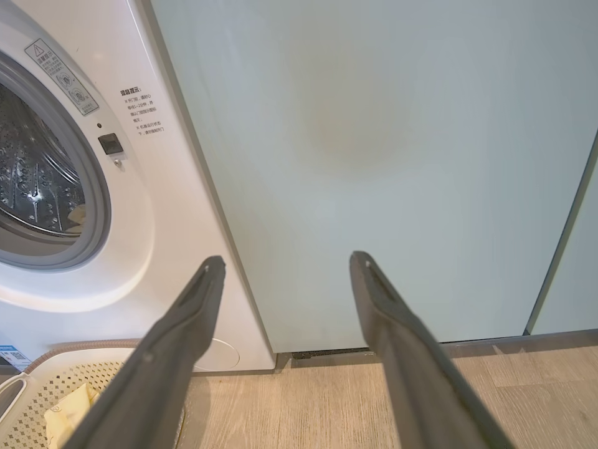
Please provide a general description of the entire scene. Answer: A white front-loading washing machine stands on the left, beside smooth, pale blue-green panels that extend across the rest of the view. A light-coloured perforated basket containing a pale yellow item sits on the wood-look floor at the lower left. Two dark gripper fingers extend into the view from the bottom edge.
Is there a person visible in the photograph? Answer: No, no person is visible.
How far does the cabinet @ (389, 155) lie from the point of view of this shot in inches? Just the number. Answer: 13
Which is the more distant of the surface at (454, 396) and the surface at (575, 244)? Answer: surface at (575, 244)
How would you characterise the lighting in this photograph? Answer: The scene is well lit, with a soft, slightly uneven glow across the pale panel.
